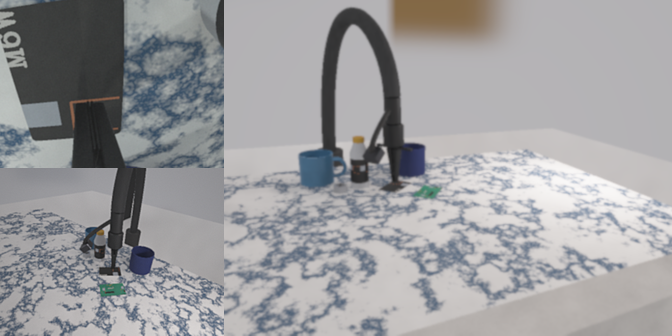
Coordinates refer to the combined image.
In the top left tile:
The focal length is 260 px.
How far back from the lens is the card located at column 65, row 60? Tell me briefly. -> Around 116 mm.
How far is the point at column 33, row 126 from where the picture was taken? Tell me briefly. -> About 141 mm.
Estimate, in the real 3D scene, the distance from the card located at column 65, row 60 to the point at column 97, row 49. Tell me briefly. -> Estimated: 16 mm.
Can you tell how far the point at column 88, row 53 is from the camera? Tell me briefly. -> 116 mm from the camera.
